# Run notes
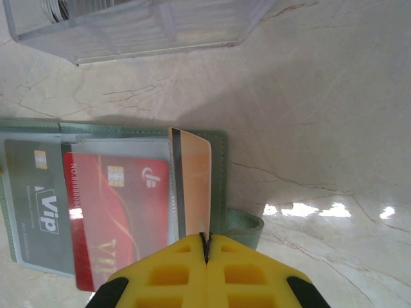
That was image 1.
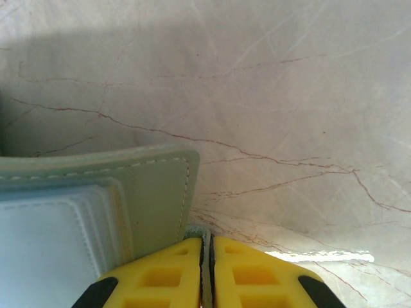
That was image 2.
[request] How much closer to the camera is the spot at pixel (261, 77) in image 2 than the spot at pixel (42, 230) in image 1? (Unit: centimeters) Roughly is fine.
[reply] 9
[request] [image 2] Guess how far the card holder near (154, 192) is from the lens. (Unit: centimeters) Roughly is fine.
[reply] 7
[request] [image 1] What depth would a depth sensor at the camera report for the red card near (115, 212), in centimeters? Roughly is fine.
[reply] 14
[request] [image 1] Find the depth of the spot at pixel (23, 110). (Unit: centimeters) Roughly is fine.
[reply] 16
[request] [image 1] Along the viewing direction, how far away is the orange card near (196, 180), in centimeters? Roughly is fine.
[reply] 12
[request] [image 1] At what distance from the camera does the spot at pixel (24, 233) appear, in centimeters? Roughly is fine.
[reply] 17
